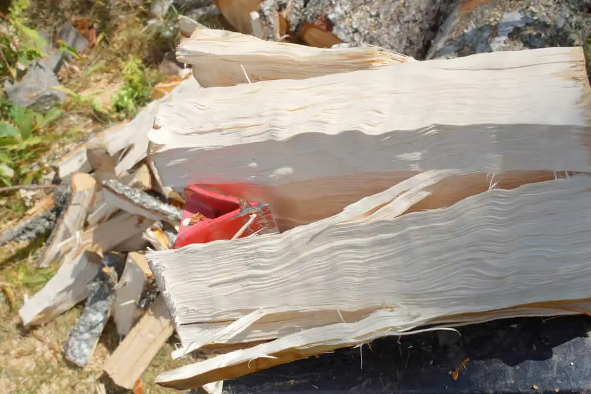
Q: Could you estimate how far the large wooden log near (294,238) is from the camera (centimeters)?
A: 61 cm
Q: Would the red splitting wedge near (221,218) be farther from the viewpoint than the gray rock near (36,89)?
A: no
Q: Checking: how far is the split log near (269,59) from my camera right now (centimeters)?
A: 67 cm
